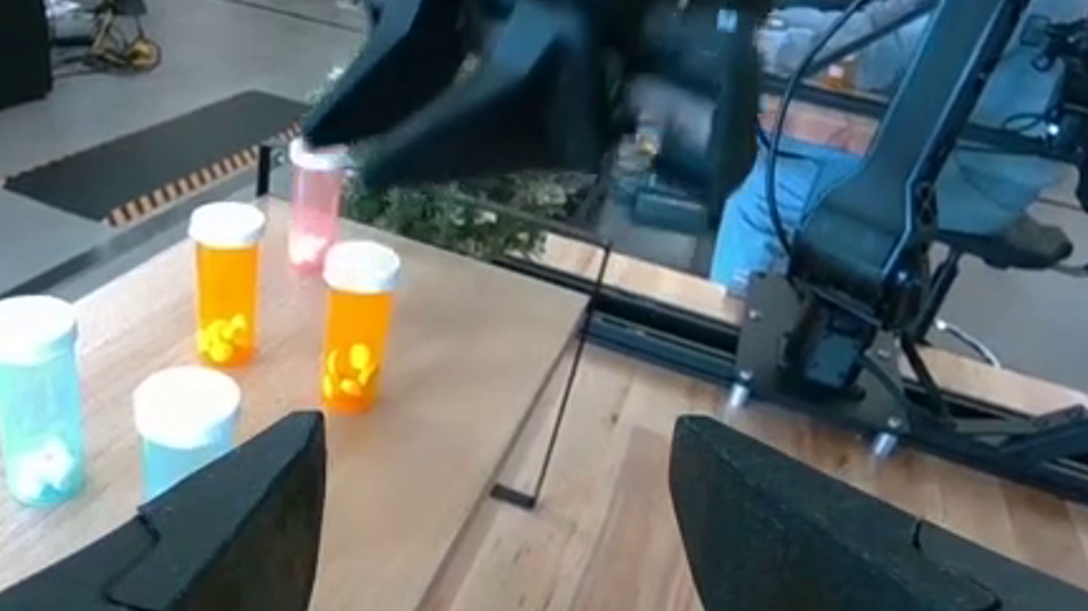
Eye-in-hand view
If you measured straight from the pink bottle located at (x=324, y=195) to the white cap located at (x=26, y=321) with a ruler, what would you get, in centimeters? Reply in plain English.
A string stretched from the pink bottle located at (x=324, y=195) to the white cap located at (x=26, y=321) would measure 18.1cm.

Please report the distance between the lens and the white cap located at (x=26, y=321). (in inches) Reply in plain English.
The white cap located at (x=26, y=321) appears at a camera distance of 9.2in.

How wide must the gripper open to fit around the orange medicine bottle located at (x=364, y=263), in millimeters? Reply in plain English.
Measured across, the orange medicine bottle located at (x=364, y=263) comes to 22mm.

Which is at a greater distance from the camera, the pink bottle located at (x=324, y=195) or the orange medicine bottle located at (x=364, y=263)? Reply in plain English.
Of the pink bottle located at (x=324, y=195) and the orange medicine bottle located at (x=364, y=263), the one farther from the camera is the pink bottle.

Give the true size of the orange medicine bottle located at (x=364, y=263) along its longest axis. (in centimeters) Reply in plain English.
From one end to the other, the orange medicine bottle located at (x=364, y=263) is roughly 6.5cm.

